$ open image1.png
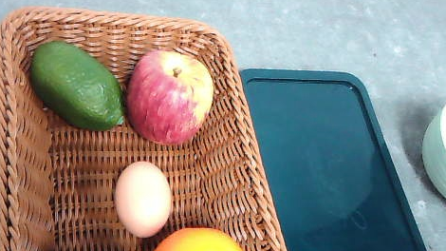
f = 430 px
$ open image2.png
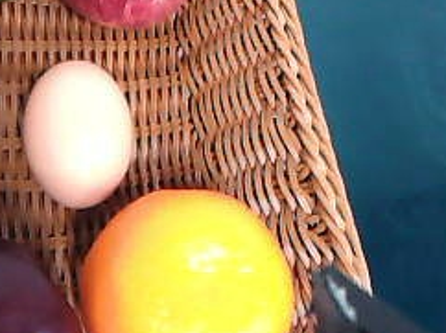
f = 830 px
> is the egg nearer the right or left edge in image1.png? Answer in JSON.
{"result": "left"}
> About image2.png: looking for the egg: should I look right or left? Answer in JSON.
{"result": "left"}
